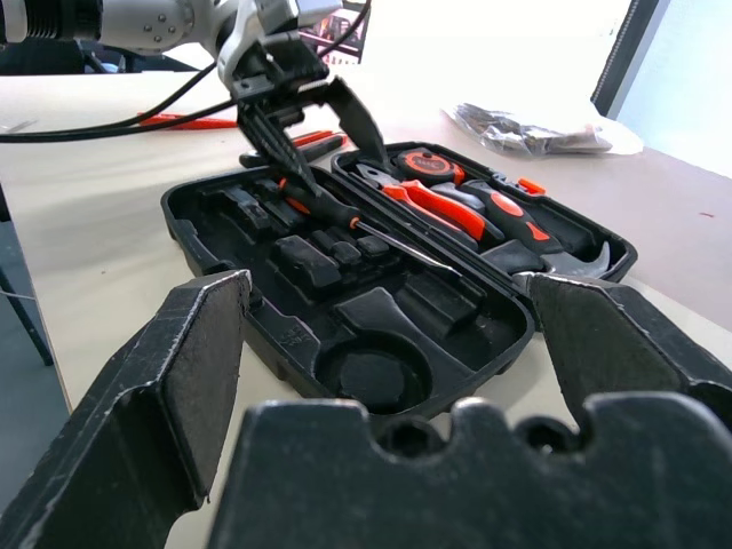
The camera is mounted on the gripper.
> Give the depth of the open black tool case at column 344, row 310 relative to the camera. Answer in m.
0.239 m.
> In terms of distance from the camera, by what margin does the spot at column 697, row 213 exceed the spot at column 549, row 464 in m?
0.447 m.
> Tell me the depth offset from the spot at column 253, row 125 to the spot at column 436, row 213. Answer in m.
0.052 m.
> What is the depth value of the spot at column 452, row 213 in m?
0.350 m.
